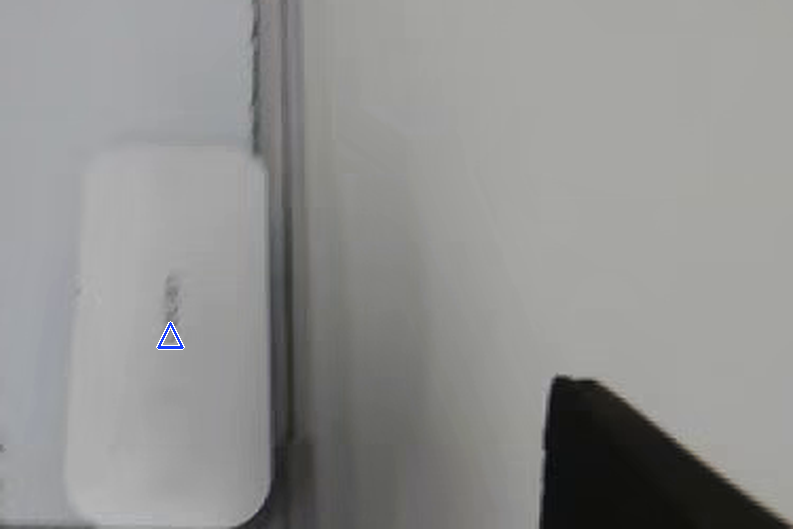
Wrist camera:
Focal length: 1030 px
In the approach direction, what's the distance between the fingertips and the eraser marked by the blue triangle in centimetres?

19.1cm

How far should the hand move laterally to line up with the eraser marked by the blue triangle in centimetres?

left by 2.7cm

